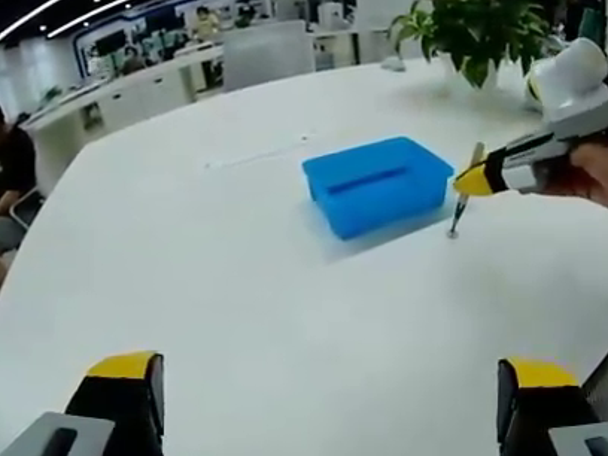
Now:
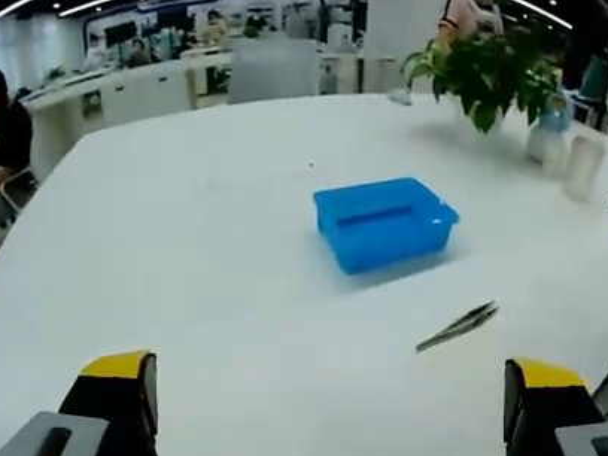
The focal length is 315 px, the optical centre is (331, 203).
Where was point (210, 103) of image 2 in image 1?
[208, 95]
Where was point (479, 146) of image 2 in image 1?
[474, 102]
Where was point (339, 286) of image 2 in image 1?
[333, 254]
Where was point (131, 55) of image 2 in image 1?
[126, 63]
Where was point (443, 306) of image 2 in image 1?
[443, 263]
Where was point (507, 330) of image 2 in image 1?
[514, 284]
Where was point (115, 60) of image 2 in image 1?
[110, 70]
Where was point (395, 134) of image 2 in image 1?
[389, 100]
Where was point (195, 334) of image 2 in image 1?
[194, 315]
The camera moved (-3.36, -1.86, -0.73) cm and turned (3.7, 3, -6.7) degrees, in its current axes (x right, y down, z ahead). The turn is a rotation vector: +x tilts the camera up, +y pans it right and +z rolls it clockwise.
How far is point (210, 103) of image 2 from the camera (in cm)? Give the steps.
In image 1: (208, 95)
Lens distortion: too large to triangulate
Depth by eye ≈ 322.6 cm
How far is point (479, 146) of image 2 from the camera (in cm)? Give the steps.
In image 1: (474, 102)
Lens distortion: too large to triangulate
Depth by eye ≈ 77.1 cm
